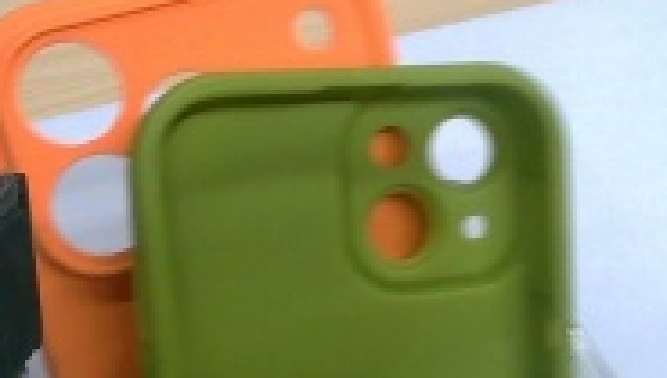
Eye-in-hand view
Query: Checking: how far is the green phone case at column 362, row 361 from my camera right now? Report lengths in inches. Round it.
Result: 5 inches
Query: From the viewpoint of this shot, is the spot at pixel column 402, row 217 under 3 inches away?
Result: no
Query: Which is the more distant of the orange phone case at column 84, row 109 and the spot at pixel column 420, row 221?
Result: the orange phone case at column 84, row 109
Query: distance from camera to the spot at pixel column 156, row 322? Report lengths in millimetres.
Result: 122 millimetres
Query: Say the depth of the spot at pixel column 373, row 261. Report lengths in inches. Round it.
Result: 5 inches
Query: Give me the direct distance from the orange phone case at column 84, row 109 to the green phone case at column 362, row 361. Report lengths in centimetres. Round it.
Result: 17 centimetres
